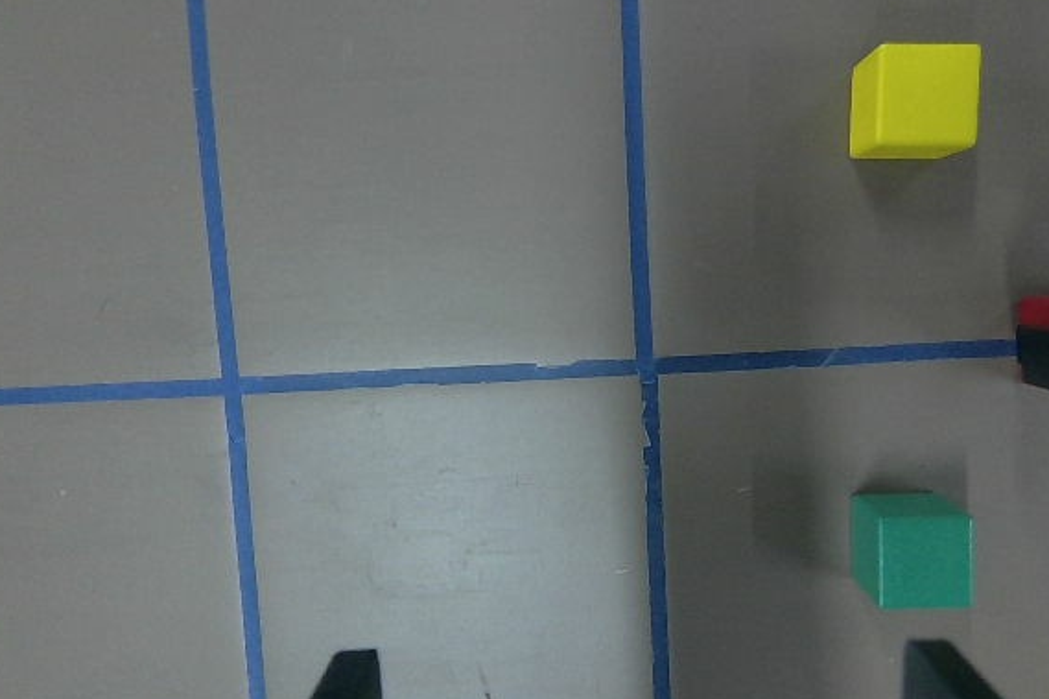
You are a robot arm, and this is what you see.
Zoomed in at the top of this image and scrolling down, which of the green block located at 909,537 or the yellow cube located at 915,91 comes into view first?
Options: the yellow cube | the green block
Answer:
the yellow cube
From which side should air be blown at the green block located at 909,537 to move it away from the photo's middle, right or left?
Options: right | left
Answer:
left
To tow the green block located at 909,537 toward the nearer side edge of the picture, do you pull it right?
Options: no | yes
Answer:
yes
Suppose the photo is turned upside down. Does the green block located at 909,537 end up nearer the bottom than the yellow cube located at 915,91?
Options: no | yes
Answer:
no
